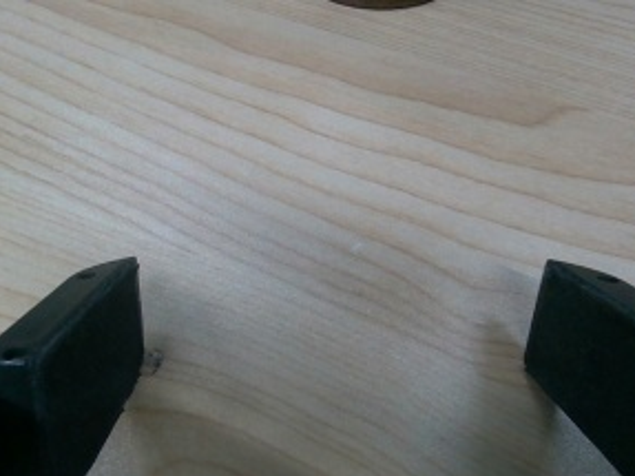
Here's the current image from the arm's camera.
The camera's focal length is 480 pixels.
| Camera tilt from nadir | 31° |
